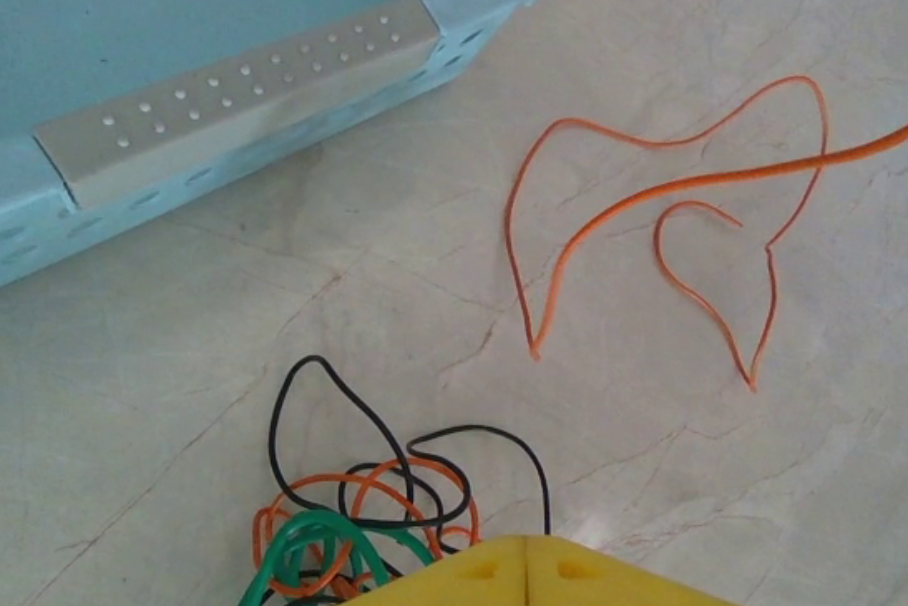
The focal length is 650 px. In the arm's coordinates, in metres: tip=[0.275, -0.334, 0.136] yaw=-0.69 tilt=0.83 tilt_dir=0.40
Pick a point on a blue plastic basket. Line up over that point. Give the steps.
Blue plastic basket: at (175, 57)
Spot straight below the gripper: (362, 538)
Offset right in the image ≈ -0.062 m
Offset up in the image ≈ 0.138 m
Image right, in the arm's axes = (cos(yaw), sin(yaw)) = (cos(-0.69), sin(-0.69)) = (0.771, -0.637)
Image up, in the arm's axes = (-sin(yaw), cos(yaw)) = (0.637, 0.771)
Move = offset right × image right + offset up × image up = -0.062 × (0.771, -0.637) + 0.138 × (0.637, 0.771) = (0.040, 0.146) m
Target = tip + move = (0.275, -0.334) + (0.040, 0.146) = (0.315, -0.188) m
Length of the move = √(0.040² + 0.146²) = 0.151 m
Lined up already (within 0.02 m)? 0.151 ≥ 0.02, so no
